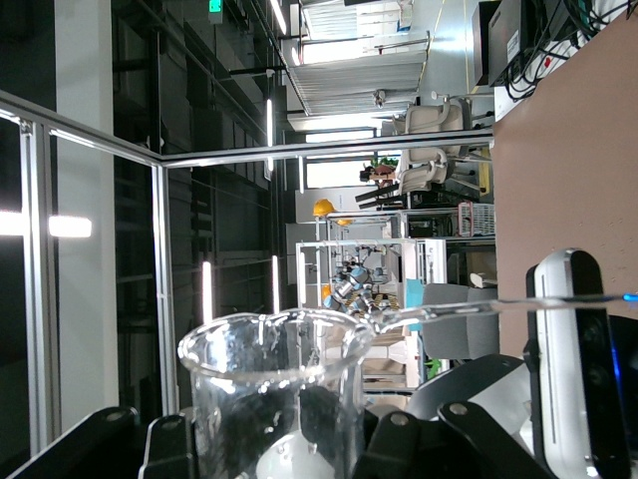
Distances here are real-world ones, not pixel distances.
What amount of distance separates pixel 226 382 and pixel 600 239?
795 millimetres

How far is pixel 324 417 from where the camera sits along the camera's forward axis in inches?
3.85

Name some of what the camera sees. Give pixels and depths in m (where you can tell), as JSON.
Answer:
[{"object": "stream", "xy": [440, 311], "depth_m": 0.233}, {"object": "beaker", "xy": [271, 389]}]

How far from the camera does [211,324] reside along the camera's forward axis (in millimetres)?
120

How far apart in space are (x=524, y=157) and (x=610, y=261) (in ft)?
1.384

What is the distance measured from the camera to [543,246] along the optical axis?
0.912 meters

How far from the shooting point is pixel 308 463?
0.095 metres

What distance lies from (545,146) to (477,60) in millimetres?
486

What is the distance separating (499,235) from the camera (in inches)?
47.66

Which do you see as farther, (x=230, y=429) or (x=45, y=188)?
(x=45, y=188)

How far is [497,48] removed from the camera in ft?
3.402

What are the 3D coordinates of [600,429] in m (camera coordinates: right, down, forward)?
(0.134, 0.090, 0.183)

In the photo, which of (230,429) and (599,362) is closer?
(230,429)

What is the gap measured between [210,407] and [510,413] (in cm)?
24.9

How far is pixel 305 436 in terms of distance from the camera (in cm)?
9.6

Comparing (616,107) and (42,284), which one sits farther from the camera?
(42,284)

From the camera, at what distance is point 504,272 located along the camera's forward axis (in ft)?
3.877

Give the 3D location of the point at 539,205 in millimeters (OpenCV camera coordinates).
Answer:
(526, -87, 922)
